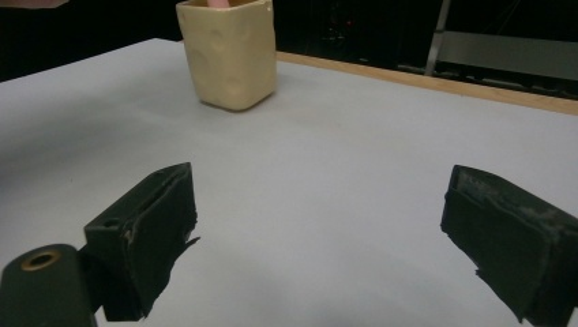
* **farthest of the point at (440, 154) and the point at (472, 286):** point at (440, 154)
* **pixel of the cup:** (232, 55)
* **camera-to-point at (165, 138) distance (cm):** 30
